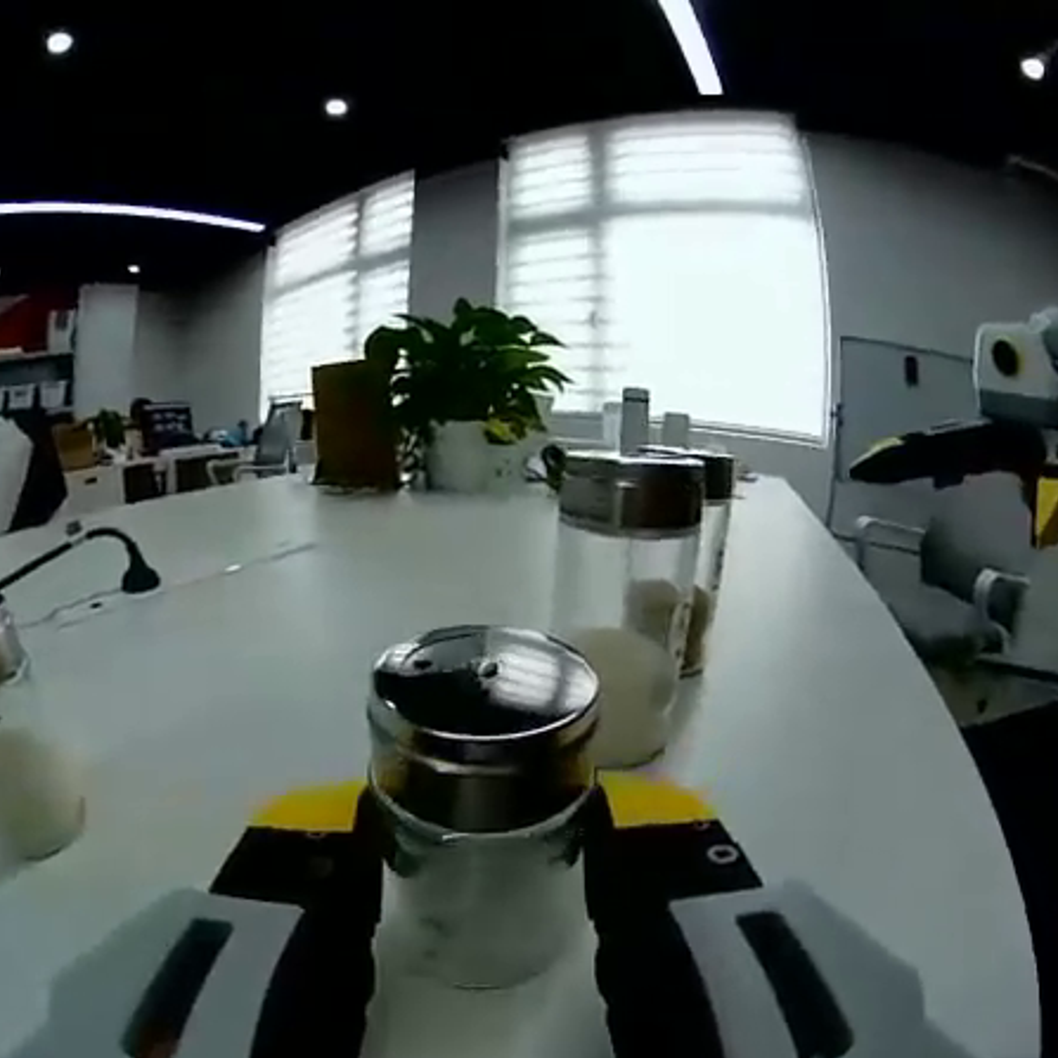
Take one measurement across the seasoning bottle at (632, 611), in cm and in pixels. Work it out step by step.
Actual size ≈ 4.9 cm
Endpoints: (555, 607), (688, 614)
Size in pixels = √((688 - 555)² + (614 - 607)²) = 133 px
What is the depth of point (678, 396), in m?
2.166
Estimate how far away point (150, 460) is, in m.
2.292
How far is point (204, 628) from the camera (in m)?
0.299
